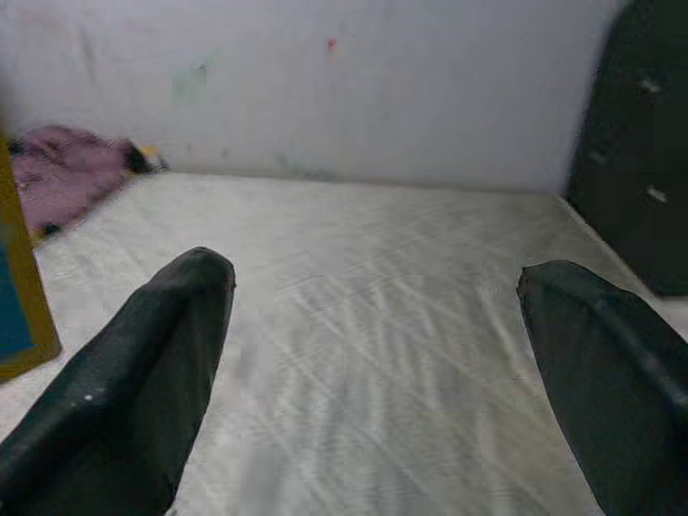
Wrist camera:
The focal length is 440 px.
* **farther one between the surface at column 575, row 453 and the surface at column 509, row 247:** surface at column 509, row 247
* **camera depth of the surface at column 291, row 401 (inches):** 23
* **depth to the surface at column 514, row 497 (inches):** 19
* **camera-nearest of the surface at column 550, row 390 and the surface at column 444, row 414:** surface at column 550, row 390
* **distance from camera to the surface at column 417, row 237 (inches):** 41
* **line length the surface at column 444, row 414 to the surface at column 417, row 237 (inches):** 20
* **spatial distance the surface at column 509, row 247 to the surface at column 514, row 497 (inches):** 24
